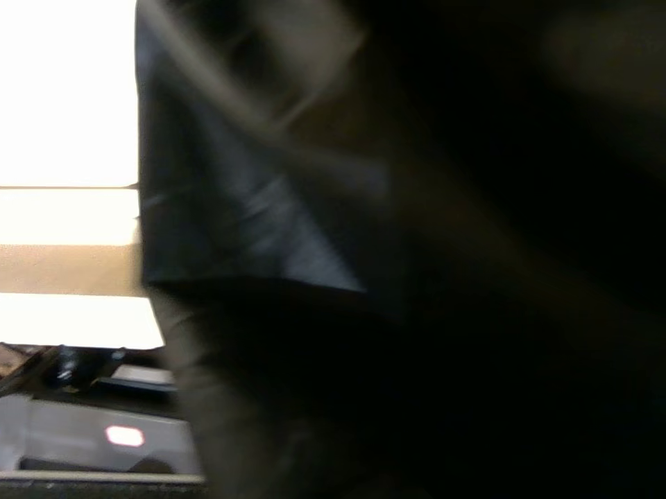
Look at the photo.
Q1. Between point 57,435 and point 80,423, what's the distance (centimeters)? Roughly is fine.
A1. 3

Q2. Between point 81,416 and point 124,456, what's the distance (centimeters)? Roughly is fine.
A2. 6

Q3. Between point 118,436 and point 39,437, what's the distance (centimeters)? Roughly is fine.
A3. 9

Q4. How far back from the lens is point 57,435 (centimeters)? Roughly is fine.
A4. 46

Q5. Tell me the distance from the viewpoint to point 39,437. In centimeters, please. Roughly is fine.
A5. 46

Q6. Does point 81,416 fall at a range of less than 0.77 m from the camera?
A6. Yes

